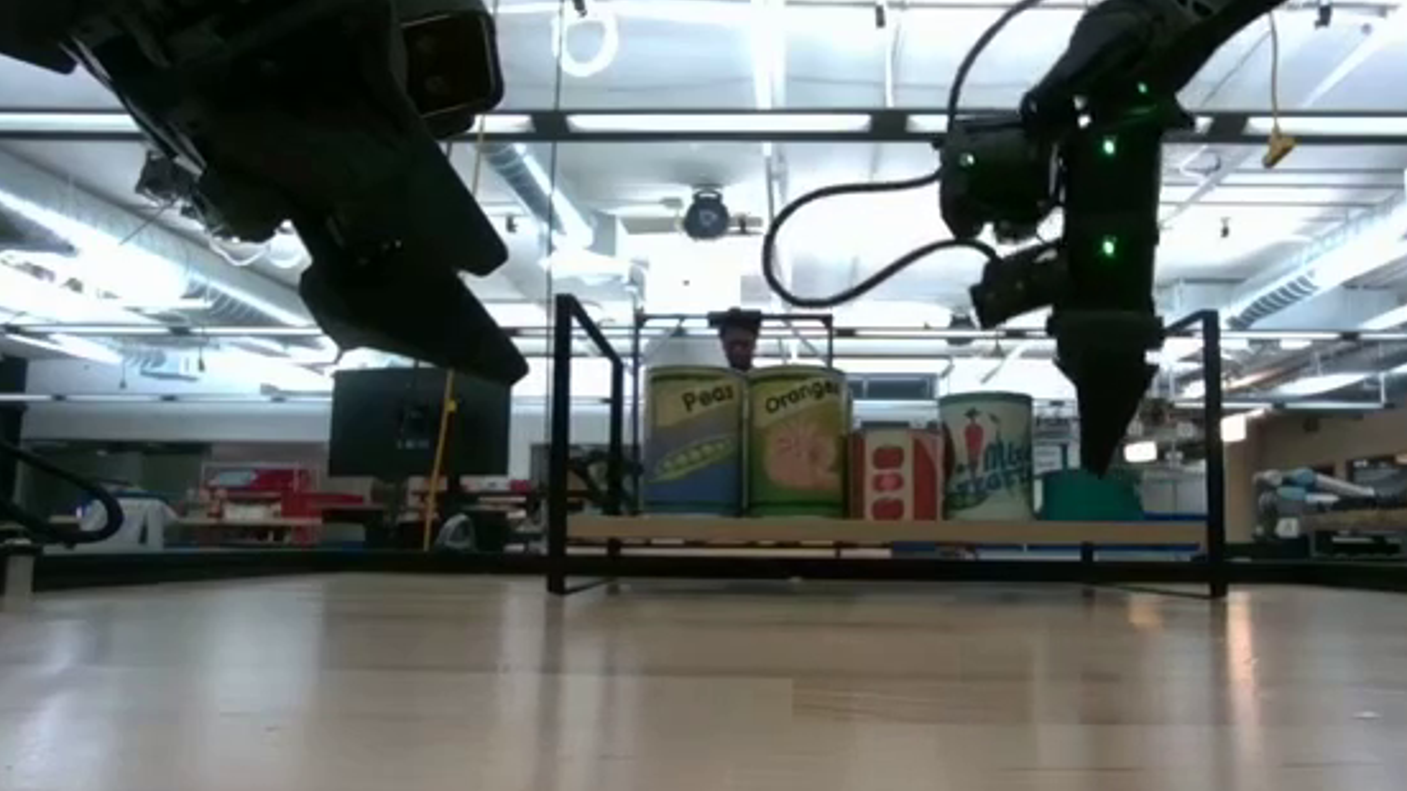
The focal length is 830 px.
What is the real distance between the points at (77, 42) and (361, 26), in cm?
11.6
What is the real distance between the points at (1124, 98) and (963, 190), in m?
0.11
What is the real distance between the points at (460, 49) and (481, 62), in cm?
1.0
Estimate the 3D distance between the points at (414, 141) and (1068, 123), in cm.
42.8
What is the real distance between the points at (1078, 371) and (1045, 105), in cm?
16.7
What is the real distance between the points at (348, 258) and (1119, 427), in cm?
40.8
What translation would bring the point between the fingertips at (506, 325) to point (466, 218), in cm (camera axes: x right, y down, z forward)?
0.1, -2.4, -3.7
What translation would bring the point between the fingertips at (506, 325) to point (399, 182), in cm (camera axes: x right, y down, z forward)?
-1.4, -3.2, -4.3
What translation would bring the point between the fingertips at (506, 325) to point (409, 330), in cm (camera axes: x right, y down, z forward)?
-4.7, -0.3, 3.3
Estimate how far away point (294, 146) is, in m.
0.21
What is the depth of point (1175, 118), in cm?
48.4
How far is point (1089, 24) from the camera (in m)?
0.50
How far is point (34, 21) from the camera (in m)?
0.29
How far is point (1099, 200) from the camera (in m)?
0.50
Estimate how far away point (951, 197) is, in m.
0.54
